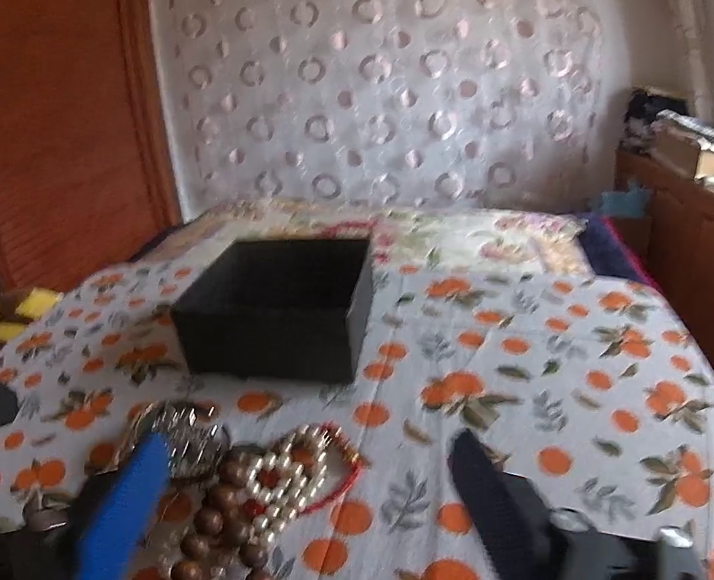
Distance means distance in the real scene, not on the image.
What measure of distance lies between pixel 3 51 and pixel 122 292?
0.841 metres

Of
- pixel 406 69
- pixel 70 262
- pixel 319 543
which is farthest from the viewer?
pixel 406 69

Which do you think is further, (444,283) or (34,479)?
(444,283)

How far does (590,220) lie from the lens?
4.180 feet

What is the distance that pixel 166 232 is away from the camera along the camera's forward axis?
133.3cm

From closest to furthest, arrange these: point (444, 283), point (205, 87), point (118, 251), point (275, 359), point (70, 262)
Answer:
1. point (275, 359)
2. point (444, 283)
3. point (70, 262)
4. point (118, 251)
5. point (205, 87)

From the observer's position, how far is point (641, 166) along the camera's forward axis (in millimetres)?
1581

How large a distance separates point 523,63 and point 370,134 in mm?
894

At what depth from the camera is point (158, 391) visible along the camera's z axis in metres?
0.270

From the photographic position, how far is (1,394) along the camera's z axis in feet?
0.391

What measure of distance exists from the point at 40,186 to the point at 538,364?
1.126m

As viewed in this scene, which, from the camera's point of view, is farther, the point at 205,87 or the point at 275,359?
the point at 205,87

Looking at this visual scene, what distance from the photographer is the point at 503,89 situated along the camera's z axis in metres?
1.813

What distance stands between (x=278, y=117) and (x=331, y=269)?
1.968 m

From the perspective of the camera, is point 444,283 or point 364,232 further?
point 364,232

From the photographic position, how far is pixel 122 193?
115.6 centimetres

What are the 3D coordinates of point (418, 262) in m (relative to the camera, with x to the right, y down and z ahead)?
(0.163, -0.073, 1.086)

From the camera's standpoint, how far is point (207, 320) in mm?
260

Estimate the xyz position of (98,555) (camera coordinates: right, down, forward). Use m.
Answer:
(-0.050, 0.052, 0.058)

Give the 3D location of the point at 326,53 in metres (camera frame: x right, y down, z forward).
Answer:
(-0.122, -1.211, 1.871)

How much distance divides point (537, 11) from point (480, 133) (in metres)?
0.760

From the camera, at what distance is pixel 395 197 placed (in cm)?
218.2

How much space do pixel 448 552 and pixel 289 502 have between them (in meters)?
0.082
